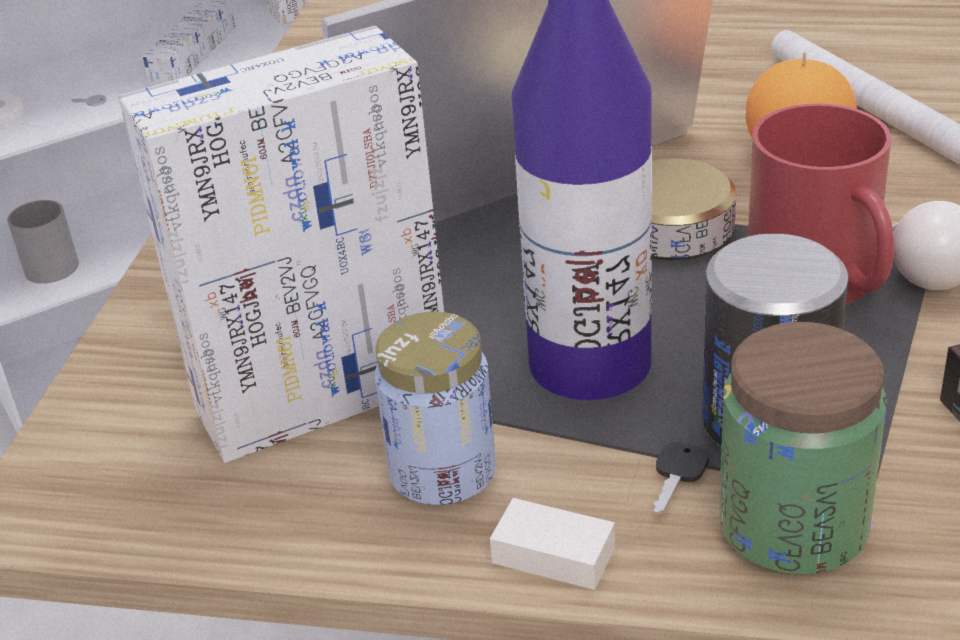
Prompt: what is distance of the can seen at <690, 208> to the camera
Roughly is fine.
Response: 94 centimetres.

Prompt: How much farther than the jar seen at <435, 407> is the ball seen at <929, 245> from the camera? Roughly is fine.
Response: 14 centimetres.

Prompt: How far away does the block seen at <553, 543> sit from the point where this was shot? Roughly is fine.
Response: 72 centimetres.

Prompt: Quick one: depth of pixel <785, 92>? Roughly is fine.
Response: 100 centimetres.

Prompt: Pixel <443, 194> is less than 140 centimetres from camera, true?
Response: Yes.

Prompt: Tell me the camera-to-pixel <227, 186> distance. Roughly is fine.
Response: 72 centimetres.

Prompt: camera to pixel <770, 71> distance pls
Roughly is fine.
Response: 102 centimetres.

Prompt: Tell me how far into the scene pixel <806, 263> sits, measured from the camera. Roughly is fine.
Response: 75 centimetres.

